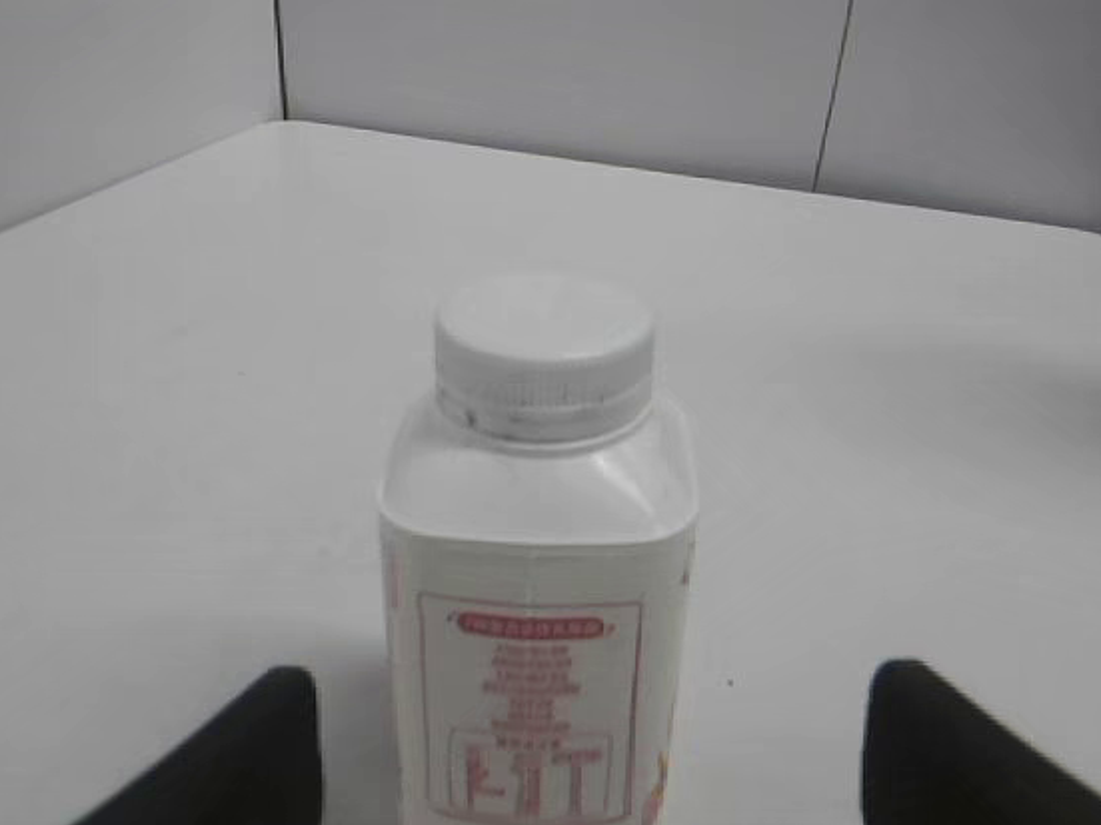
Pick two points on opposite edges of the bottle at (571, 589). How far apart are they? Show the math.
Real span ≈ 5.8 cm
Endpoints: (383, 568), (683, 602)
Span in the image = √((683 - 383)² + (602 - 568)²) = 302 px
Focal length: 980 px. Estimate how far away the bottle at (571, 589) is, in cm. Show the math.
Depth = focal length · real span / span in the image = 980 · 5.8 / 302 = 18.8 cm
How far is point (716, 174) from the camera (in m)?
0.702
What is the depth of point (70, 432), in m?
0.362
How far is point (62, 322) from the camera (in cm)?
43.5
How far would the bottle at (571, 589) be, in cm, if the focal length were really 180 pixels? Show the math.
Depth = focal length · real span / span in the image = 180 · 5.8 / 302 = 3.5 cm
